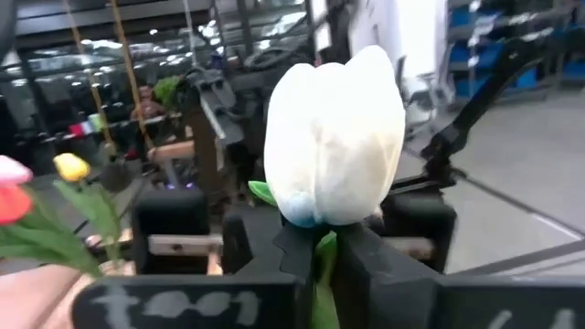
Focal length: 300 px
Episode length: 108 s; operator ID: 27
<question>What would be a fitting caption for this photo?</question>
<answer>Gripper holding an artificial-looking tulip</answer>
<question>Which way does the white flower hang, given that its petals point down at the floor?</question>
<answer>Its petals point upward</answer>
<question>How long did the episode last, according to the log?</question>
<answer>The episode lasted 108 s.</answer>
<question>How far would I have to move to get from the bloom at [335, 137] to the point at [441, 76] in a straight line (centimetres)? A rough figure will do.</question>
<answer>Roughly 432 cm in a straight line.</answer>
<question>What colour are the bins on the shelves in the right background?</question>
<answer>The bins on those shelves are blue.</answer>
